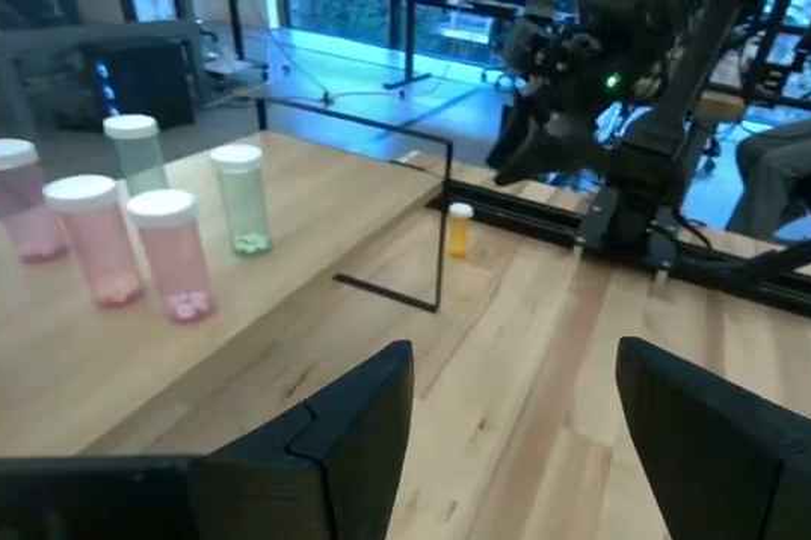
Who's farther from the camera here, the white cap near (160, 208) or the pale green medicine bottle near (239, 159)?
The pale green medicine bottle

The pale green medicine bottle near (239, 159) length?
Approximately 65 mm

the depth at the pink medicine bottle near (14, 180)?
Approximately 244 mm

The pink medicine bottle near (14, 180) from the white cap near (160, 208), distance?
Approximately 101 mm

